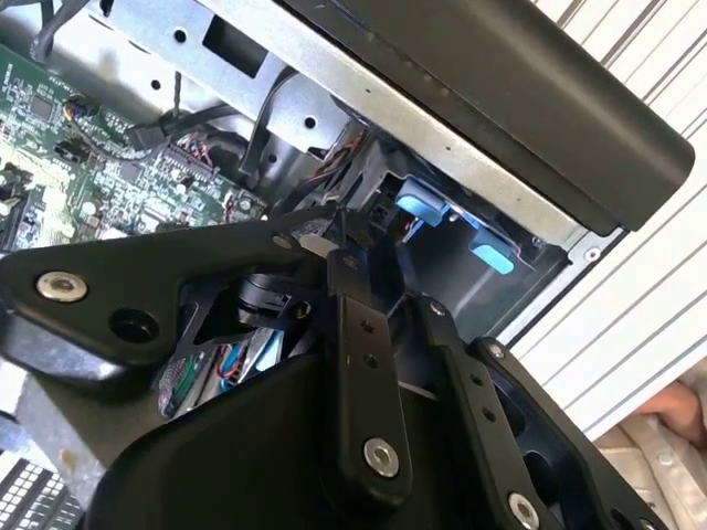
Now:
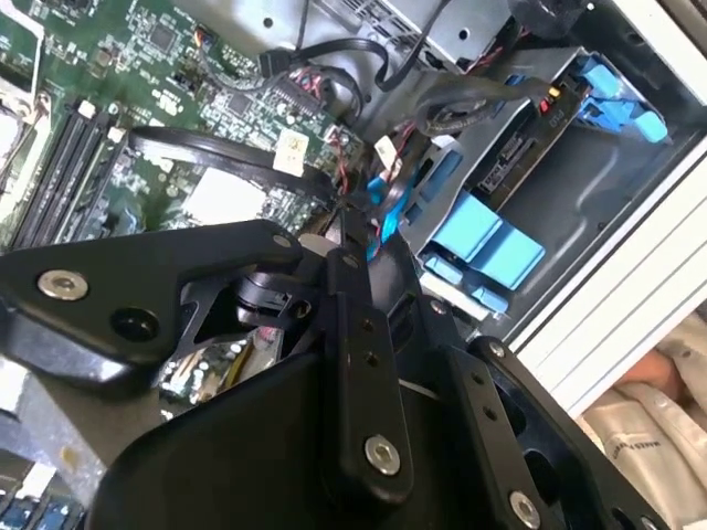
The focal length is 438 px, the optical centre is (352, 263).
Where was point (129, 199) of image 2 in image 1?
hidden
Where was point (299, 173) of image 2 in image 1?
hidden
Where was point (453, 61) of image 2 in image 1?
[303, 150]
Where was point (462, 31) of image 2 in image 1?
[307, 119]
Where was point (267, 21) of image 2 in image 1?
[155, 84]
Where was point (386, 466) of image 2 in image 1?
on the gripper
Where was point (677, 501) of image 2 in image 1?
out of view
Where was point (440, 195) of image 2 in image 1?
hidden
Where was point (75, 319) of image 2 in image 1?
on the gripper
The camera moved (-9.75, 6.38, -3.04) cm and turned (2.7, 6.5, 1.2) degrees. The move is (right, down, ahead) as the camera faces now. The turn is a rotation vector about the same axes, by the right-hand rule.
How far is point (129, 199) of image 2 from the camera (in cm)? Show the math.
In image 1: hidden, so can't triangulate
Depth by eye: about 31.0 cm
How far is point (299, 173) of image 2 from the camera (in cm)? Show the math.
In image 1: hidden, so can't triangulate
Depth by eye: about 19.5 cm
